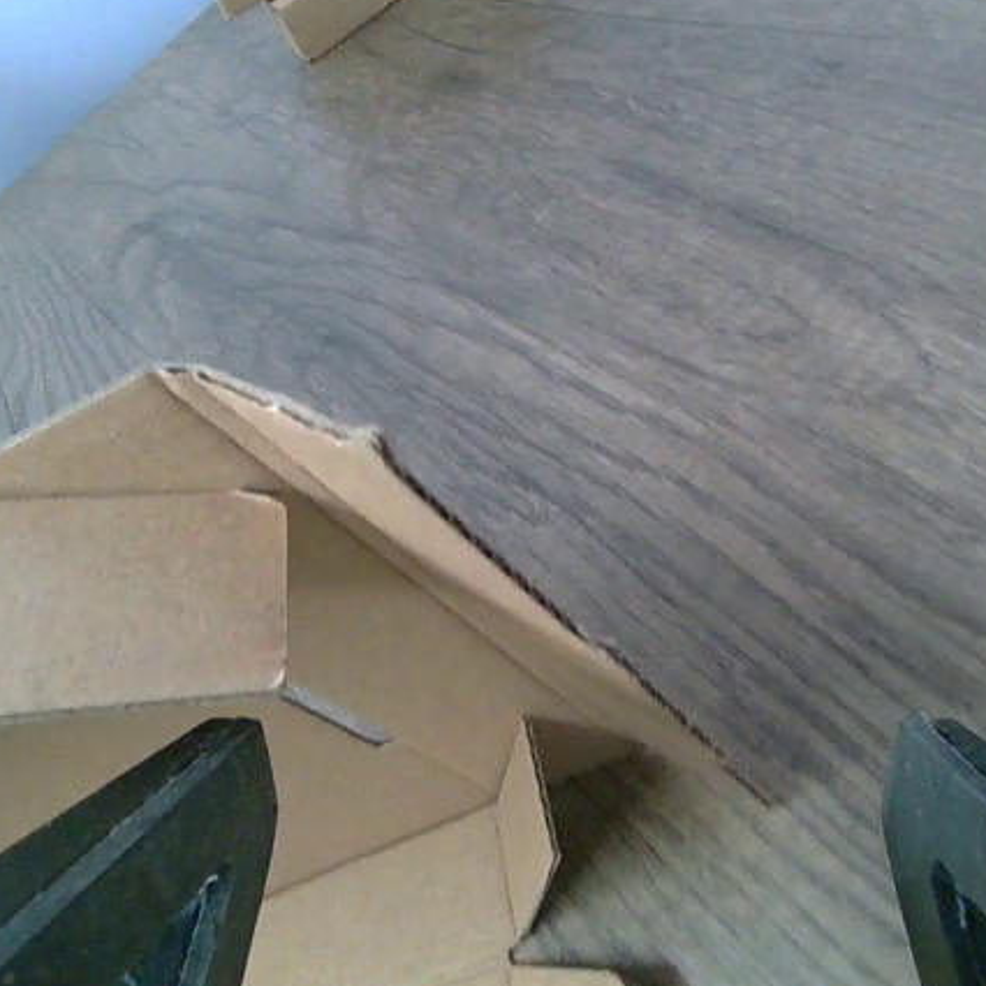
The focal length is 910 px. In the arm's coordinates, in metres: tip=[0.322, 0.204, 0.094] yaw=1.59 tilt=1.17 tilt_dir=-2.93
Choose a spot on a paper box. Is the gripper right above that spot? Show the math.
Paper box: pixel (186, 552)
Spot straight below the gripper: (777, 930)
Offset right in the picture ~ -0.033 m
Offset up in the picture ~ 0.019 m
Picture right, in the arm's axes = (cos(yaw), sin(yaw)) = (cos(1.59), sin(1.59)) = (-0.019, 1.000)
Picture up, in the arm's axes = (-sin(yaw), cos(yaw)) = (-1.000, -0.019)
Move = offset right * picture right + offset up * picture up = -0.033 * (-0.019, 1.000) + 0.019 * (-1.000, -0.019) = (-0.018, -0.033) m
Target = tip + move = (0.322, 0.204) + (-0.018, -0.033) = (0.304, 0.171) m
Length of the move = sqrt((-0.018)**2 + (-0.033)**2) = 0.038 m
Lined up (within 0.02 m)? 0.038 >= 0.02, so no
